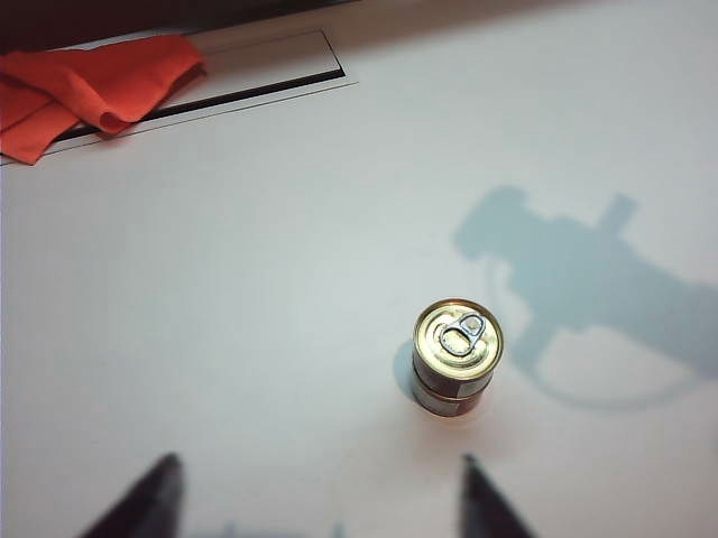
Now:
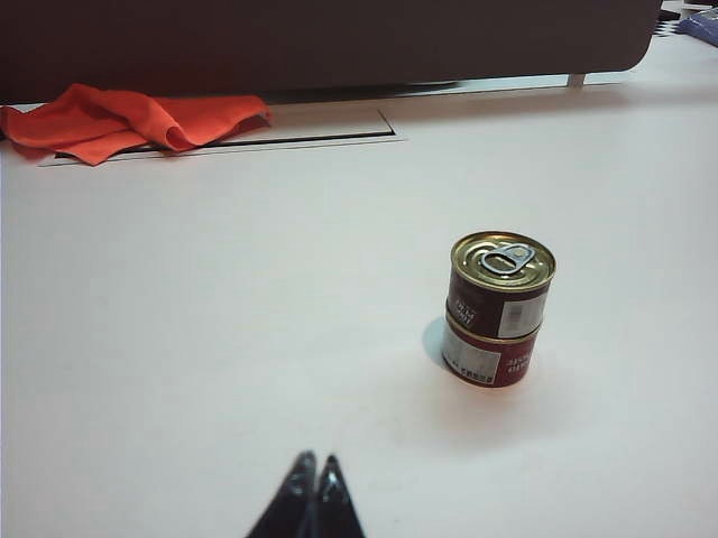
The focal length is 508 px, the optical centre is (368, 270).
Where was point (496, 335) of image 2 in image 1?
[455, 397]
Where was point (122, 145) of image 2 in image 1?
[54, 131]
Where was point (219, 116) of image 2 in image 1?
[150, 75]
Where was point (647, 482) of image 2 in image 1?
[572, 496]
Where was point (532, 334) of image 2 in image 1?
[485, 387]
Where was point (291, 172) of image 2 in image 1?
[242, 150]
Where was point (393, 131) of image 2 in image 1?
[341, 70]
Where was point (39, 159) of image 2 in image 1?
out of view
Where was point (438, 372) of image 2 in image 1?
[406, 406]
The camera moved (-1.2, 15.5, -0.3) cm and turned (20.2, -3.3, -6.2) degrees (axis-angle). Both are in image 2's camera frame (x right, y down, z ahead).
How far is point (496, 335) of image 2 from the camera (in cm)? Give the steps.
Match in image 1: (455, 397)
Lens distortion: small
Without the rotation = (455, 397) rotated by (-20.2, 3.3, 6.2) degrees = (476, 632)
Disparity in y = 632 - 335 = 297 px
Pixels from centre = 632 - 270 = 362 px
Depth = (focal length × move down - pixels from centre × move ahead) / disparity = (508 × 15.5 - 362 × (-0.3)) / 297 = (7874 - (-108.6)) / 297 = 7982.6 / 297 = 26.9 cm
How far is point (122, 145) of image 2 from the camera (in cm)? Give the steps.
Match in image 1: (54, 131)
Lens distortion: small
Without the rotation = (54, 131) rotated by (-20.2, 3.3, 6.2) degrees = (111, 286)
Disparity in y = 286 - 145 = 141 px
Pixels from centre = 286 - 270 = 16 px
Depth = (focal length × move down - pixels from centre × move ahead) / disparity = (508 × 15.5 - 16 × (-0.3)) / 141 = (7874 - (-4.8)) / 141 = 7878.8 / 141 = 55.9 cm
